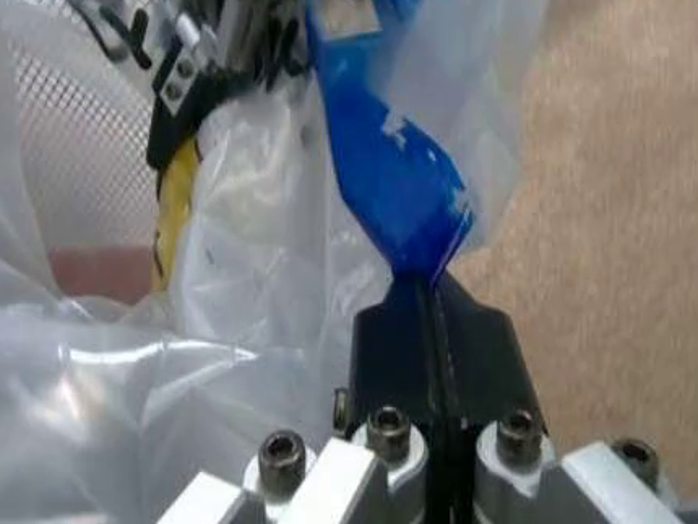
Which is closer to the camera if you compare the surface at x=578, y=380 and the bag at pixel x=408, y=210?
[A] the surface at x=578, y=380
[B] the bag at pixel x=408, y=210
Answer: B
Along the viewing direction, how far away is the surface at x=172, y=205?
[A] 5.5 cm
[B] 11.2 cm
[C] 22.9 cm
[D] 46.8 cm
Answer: C
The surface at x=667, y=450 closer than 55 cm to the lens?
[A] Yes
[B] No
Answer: A
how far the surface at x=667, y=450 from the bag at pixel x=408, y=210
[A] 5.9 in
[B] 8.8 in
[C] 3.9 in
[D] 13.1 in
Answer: D
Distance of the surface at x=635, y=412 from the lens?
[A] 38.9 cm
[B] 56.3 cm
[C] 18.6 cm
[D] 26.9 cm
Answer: A
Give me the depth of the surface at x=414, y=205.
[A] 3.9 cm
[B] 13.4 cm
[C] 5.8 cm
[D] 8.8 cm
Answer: B
